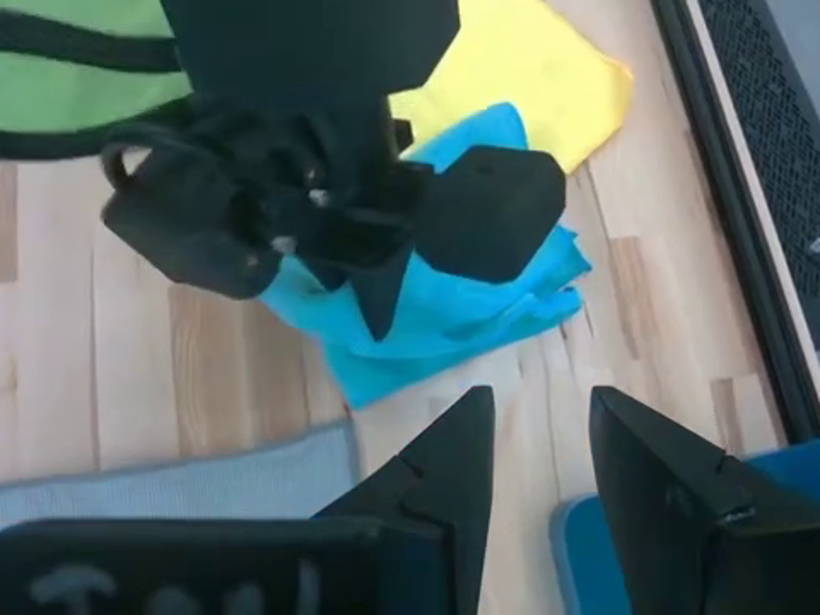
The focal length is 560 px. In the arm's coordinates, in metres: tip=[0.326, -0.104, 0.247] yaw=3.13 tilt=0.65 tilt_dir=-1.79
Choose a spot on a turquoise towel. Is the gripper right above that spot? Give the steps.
Turquoise towel: pixel (487, 316)
Going straight down, the gripper lands at: (442, 447)
Offset right in the image: about 0.026 m
Offset up in the image: about 0.084 m
Image right, in the arm's axes = (cos(yaw), sin(yaw)) = (cos(3.13), sin(3.13)) = (-1.000, 0.012)
Image up, in the arm's axes = (-sin(yaw), cos(yaw)) = (-0.012, -1.000)
Move = offset right * image right + offset up * image up = 0.026 * (-1.000, 0.012) + 0.084 * (-0.012, -1.000) = (-0.027, -0.084) m
New position = tip + move = (0.326, -0.104) + (-0.027, -0.084) = (0.299, -0.188) m
Distance to move = sqrt((-0.027)^2 + (-0.084)^2) = 0.088 m
Lined up (within 0.02 m)? 0.088 >= 0.02, so no
